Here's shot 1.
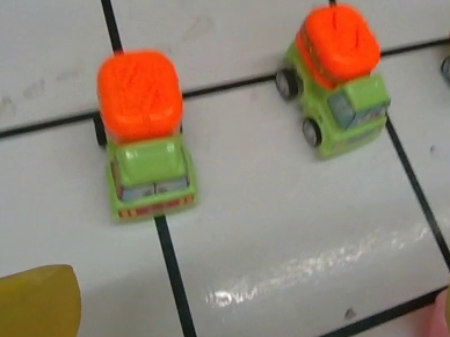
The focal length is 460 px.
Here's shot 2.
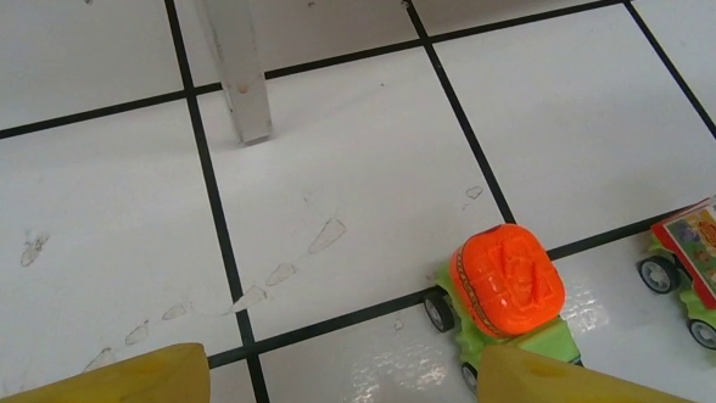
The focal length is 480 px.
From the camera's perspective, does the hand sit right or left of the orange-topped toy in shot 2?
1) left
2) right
1
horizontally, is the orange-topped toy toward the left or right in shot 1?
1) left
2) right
1
